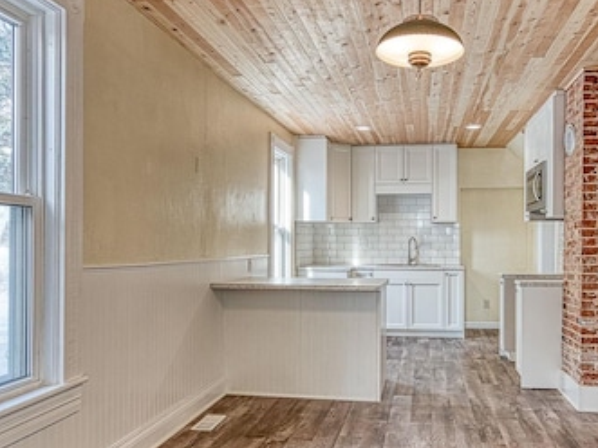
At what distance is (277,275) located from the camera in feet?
20.1

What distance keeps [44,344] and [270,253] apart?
3314 mm

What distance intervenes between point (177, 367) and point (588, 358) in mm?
2861

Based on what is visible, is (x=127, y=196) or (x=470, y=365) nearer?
(x=127, y=196)

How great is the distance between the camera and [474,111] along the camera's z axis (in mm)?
5234

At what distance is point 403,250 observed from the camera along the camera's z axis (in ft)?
24.7

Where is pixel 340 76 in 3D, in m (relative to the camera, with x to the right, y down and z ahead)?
(0.34, -1.11, 4.26)

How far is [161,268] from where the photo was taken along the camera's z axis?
3442 mm

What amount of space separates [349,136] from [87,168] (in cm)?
427

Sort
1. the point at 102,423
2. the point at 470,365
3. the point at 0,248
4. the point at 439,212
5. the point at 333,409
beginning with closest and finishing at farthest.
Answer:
the point at 0,248 → the point at 102,423 → the point at 333,409 → the point at 470,365 → the point at 439,212

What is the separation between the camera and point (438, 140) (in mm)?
6777

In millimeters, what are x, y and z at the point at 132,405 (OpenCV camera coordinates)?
(-908, 1017, 3148)

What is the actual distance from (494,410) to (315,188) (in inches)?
144

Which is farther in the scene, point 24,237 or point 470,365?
point 470,365

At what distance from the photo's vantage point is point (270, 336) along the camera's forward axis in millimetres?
4395

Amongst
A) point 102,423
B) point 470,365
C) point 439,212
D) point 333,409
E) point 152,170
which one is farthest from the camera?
point 439,212

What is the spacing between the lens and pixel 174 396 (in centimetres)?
363

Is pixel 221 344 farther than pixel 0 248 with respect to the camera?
Yes

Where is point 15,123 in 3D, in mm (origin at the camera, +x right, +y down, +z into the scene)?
(-1162, -409, 2463)

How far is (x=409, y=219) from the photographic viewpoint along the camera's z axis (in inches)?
296

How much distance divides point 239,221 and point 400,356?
2.30 metres

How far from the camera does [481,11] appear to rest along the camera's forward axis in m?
3.00

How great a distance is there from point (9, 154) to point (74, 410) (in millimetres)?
1168
